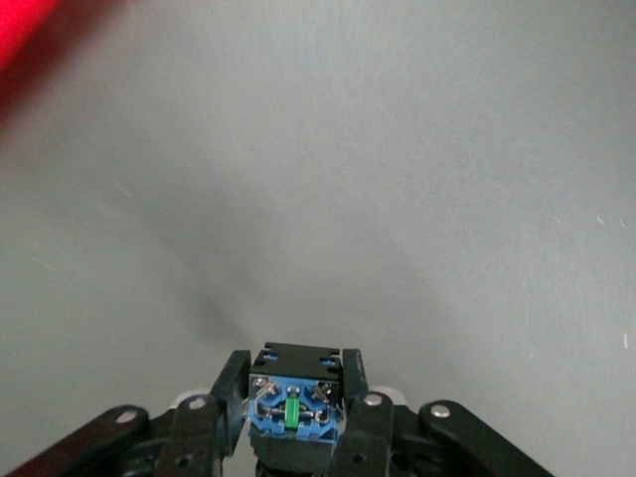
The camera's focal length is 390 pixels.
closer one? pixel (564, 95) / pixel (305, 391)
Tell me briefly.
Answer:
The nearer one is pixel (305, 391).
